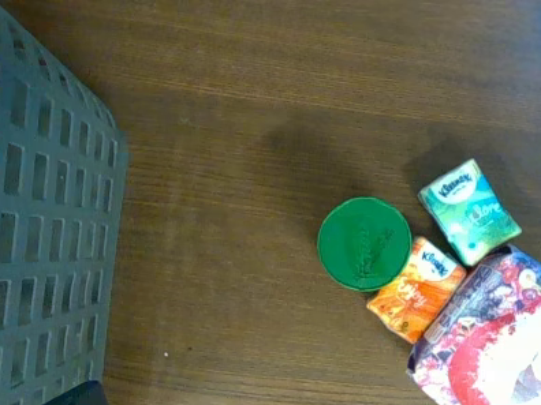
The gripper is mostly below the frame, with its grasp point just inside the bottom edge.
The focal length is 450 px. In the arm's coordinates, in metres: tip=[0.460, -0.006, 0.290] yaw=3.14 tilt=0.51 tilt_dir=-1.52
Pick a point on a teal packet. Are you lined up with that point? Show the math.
Teal packet: at (459, 199)
Going straight down, the gripper lands at: (341, 301)
Offset right in the picture ≈ 0.095 m
Offset up in the picture ≈ 0.085 m
Picture right, in the arm's axes = (cos(yaw), sin(yaw)) = (cos(3.14), sin(3.14)) = (-1.000, 0.002)
Picture up, in the arm's axes = (-sin(yaw), cos(yaw)) = (-0.002, -1.000)
Move = offset right × picture right + offset up × picture up = 0.095 × (-1.000, 0.002) + 0.085 × (-0.002, -1.000) = (-0.095, -0.085) m
New position = tip + move = (0.460, -0.006) + (-0.095, -0.085) = (0.365, -0.091) m
Length of the move = √((-0.095)² + (-0.085)²) = 0.127 m
Lined up (within 0.02 m)? 0.127 ≥ 0.02, so no
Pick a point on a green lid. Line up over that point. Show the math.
Green lid: at (365, 237)
Going straight down, the gripper lands at: (341, 301)
Offset right in the picture ≈ 0.016 m
Offset up in the picture ≈ 0.050 m
Picture right, in the arm's axes = (cos(yaw), sin(yaw)) = (cos(3.14), sin(3.14)) = (-1.000, 0.002)
Picture up, in the arm's axes = (-sin(yaw), cos(yaw)) = (-0.002, -1.000)
Move = offset right × picture right + offset up × picture up = 0.016 × (-1.000, 0.002) + 0.050 × (-0.002, -1.000) = (-0.016, -0.050) m
New position = tip + move = (0.460, -0.006) + (-0.016, -0.050) = (0.444, -0.056) m
Length of the move = √((-0.016)² + (-0.050)²) = 0.052 m
Lined up before the move (within 0.02 m)? 0.052 ≥ 0.02, so no
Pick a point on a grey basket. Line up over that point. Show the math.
Grey basket: at (10, 150)
Going straight down, the gripper lands at: (341, 301)
Offset right in the picture ≈ -0.181 m
Offset up in the picture ≈ 0.091 m
Picture right, in the arm's axes = (cos(yaw), sin(yaw)) = (cos(3.14), sin(3.14)) = (-1.000, 0.002)
Picture up, in the arm's axes = (-sin(yaw), cos(yaw)) = (-0.002, -1.000)
Move = offset right × picture right + offset up × picture up = -0.181 × (-1.000, 0.002) + 0.091 × (-0.002, -1.000) = (0.181, -0.091) m
New position = tip + move = (0.460, -0.006) + (0.181, -0.091) = (0.641, -0.097) m
Length of the move = √(0.181² + (-0.091)²) = 0.203 m
Lined up before the move (within 0.02 m)? 0.203 ≥ 0.02, so no
